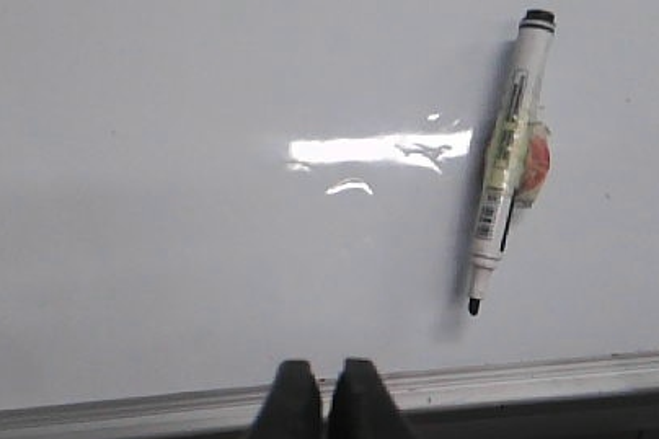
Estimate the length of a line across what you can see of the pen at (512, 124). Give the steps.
Actual size ≈ 13.4 cm
Opposite edges: (471, 312), (538, 11)
Size in the image = sqrt((538 - 471)^2 + (312 - 11)^2) = 308 px
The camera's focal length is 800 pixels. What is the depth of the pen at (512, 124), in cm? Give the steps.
Distance from the camera = focal length * actual size / size in the image = 800 * 13.4 / 308 = 34.8 cm
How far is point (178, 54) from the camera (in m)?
0.357
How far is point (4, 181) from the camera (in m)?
0.351
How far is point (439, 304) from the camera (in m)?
0.369
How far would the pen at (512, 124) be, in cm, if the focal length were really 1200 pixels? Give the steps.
Distance from the camera = focal length * actual size / size in the image = 1200 * 13.4 / 308 = 52.2 cm
